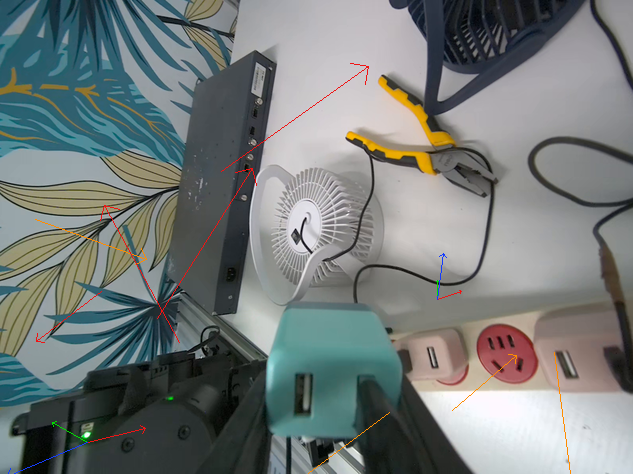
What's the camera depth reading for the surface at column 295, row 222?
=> 308 millimeters
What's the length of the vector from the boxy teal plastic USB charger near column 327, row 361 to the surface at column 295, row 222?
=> 240 millimeters
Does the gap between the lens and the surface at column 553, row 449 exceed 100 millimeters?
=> yes
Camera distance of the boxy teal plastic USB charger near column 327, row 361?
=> 75 millimeters
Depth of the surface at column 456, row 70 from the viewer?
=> 247 millimeters
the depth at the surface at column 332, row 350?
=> 75 millimeters
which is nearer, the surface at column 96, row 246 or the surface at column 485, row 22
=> the surface at column 485, row 22
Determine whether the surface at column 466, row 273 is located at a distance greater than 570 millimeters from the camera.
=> no
